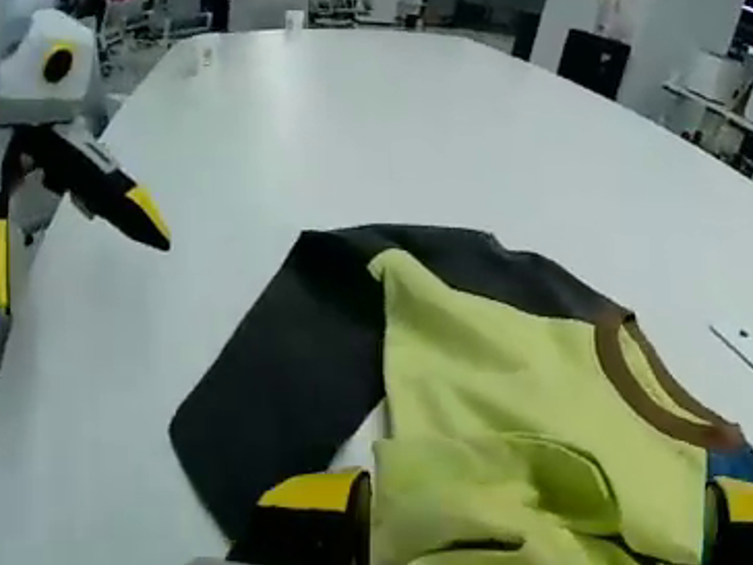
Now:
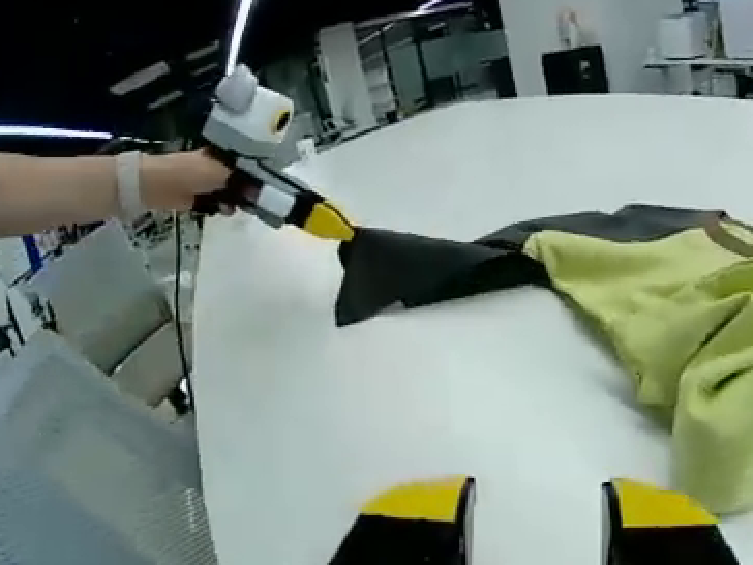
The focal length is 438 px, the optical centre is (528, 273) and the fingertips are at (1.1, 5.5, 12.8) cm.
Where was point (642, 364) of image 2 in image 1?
[386, 510]
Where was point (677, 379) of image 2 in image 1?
out of view
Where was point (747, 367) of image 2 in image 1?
out of view
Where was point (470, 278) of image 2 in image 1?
[305, 267]
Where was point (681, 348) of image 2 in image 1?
[425, 533]
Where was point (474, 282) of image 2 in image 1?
[307, 273]
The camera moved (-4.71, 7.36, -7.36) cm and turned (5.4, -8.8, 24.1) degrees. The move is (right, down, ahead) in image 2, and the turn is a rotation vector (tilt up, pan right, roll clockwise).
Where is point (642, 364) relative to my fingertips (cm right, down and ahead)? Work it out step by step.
Match in image 1: (386, 510)
Lens distortion: too large to triangulate
Depth: about 21.4 cm
Right of the camera: about 5.8 cm
Down from the camera: about 4.6 cm
From the fingertips = (right, down, depth) - fingertips = (5.8, 4.6, 21.4) - (1.1, 5.5, 12.8) = (4.7, -0.9, 8.6) cm
Is that point where the fingertips would close? no
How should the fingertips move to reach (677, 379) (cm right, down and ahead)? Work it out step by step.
Match in image 1: out of view, so can't triangulate
Depth: about 20.0 cm
Right of the camera: about 7.2 cm
Down from the camera: about 5.2 cm
From the fingertips = (right, down, depth) - fingertips = (7.2, 5.2, 20.0) - (1.1, 5.5, 12.8) = (6.1, -0.3, 7.2) cm
Is that point where the fingertips would close? no
